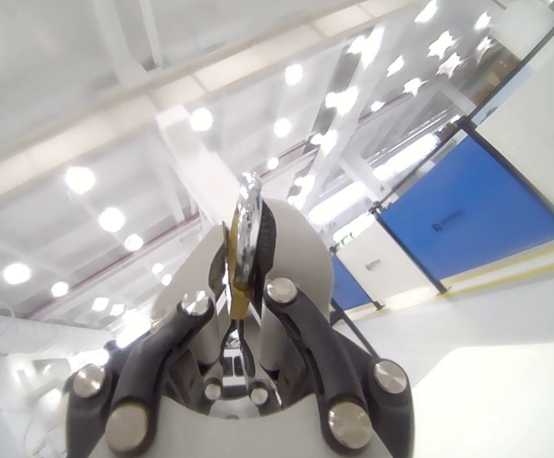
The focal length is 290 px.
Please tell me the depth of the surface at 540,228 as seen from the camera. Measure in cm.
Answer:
225.4 centimetres from the camera.
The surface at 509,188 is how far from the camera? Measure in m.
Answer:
Close to 2.294 metres.
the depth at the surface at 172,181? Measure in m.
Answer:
Maybe 3.795 metres.
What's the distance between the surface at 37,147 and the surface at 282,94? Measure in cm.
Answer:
About 272.4 centimetres.
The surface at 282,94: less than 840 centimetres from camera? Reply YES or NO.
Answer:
YES
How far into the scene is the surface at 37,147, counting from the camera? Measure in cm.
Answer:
It's 215.7 centimetres away.
